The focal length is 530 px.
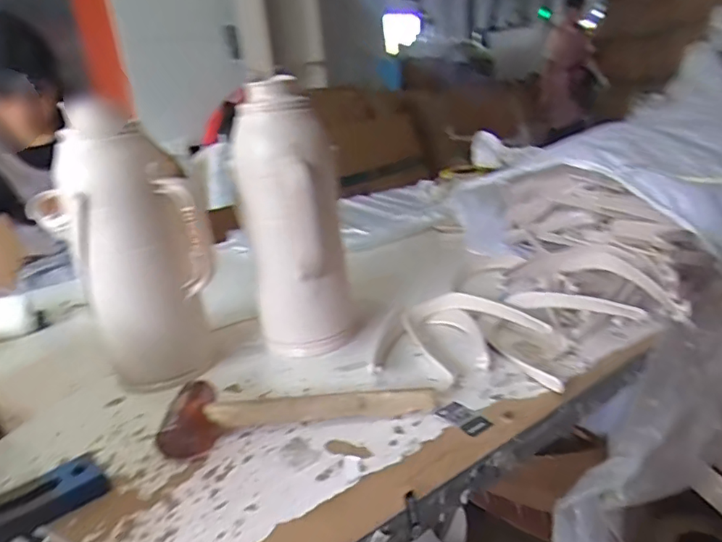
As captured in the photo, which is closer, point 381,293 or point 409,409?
point 409,409

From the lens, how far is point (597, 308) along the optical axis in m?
0.688

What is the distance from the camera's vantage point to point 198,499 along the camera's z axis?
496 millimetres

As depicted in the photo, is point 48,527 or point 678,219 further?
point 678,219

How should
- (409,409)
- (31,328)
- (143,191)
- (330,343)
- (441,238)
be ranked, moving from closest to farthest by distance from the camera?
1. (409,409)
2. (143,191)
3. (330,343)
4. (31,328)
5. (441,238)

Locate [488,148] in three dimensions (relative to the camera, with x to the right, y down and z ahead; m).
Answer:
(0.464, -0.443, 1.942)

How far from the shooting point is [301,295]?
28.40 inches

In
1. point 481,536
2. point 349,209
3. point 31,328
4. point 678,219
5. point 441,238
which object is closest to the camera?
point 678,219

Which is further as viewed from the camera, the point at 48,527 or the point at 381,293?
the point at 381,293

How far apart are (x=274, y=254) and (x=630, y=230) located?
1.772 ft

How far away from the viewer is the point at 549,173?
946 mm

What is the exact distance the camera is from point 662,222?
84.1cm

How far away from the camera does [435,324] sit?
80.1 cm

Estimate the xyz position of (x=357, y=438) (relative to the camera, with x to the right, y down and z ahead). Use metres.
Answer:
(-0.003, 0.173, 0.552)

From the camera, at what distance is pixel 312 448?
1.799 ft

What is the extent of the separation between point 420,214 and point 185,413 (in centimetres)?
90.7

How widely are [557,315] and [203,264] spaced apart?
48.1 centimetres

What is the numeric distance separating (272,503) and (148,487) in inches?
5.32

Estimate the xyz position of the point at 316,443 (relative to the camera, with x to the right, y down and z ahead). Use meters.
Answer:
(-0.046, 0.179, 0.557)

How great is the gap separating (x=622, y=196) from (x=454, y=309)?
334 millimetres

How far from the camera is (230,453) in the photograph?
1.819ft

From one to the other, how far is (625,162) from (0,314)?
1.085m

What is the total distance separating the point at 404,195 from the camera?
1.591 metres
